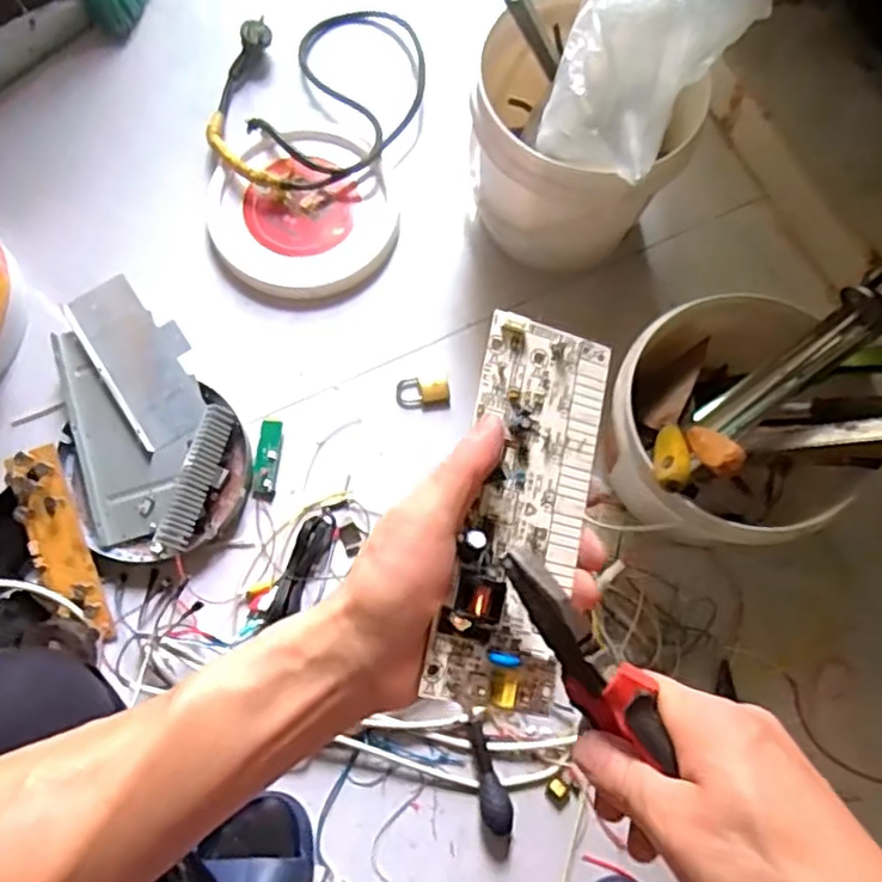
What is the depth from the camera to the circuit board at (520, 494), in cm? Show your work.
Edges: (558, 329), (484, 706)
Physical span across the line of sight ~ 18.8 cm
Span in the image = sqrt((558 - 484)**2 + (706 - 329)**2) = 384 px
Focal length ~ 730 px
Depth = focal length * physical span / span in the image = 730 * 18.8 / 384 = 35.7 cm
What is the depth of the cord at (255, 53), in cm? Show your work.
Edges: (219, 102), (422, 101)
Physical span across the line of sight ~ 25.7 cm
Span in the image = sqrt((422 - 219)**2 + (102 - 101)**2) = 203 px
Depth = focal length * physical span / span in the image = 730 * 25.7 / 203 = 92.4 cm
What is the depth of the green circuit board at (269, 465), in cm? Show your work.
Edges: (273, 419), (261, 500)
Physical span across the line of sight ~ 9.0 cm
Span in the image = sqrt((273 - 261)**2 + (500 - 419)**2) = 82 px
Depth = focal length * physical span / span in the image = 730 * 9.0 / 82 = 80.1 cm
